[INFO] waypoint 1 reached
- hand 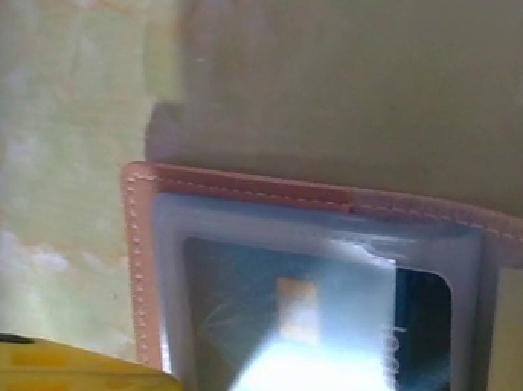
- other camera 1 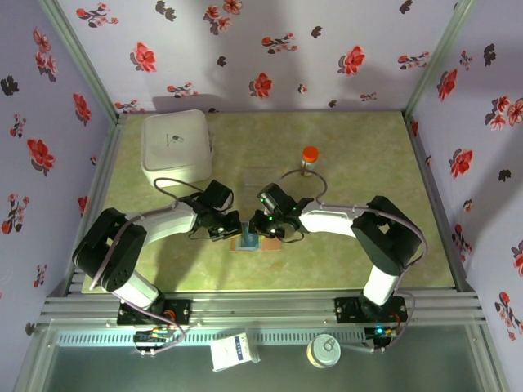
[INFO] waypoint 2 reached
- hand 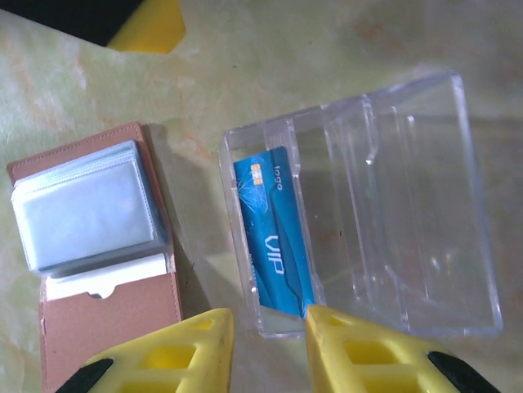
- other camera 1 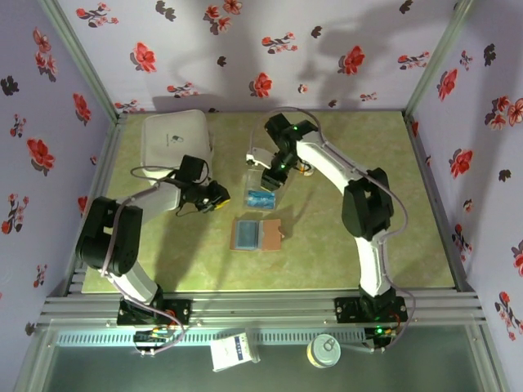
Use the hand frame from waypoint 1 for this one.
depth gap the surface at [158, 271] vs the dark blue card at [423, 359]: 3.4 centimeters
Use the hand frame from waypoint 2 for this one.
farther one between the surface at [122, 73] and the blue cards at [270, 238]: The surface at [122, 73]
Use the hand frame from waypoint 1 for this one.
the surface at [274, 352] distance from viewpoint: 11.0 centimeters
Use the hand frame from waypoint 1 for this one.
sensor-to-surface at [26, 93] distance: 16.3 centimeters
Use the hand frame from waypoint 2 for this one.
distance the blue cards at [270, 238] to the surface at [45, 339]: 17.3 centimeters
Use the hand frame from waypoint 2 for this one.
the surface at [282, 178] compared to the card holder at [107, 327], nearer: The surface at [282, 178]
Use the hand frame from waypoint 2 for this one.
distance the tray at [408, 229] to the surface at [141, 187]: 16.3 centimeters
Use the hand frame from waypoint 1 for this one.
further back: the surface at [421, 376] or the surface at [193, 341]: The surface at [193, 341]
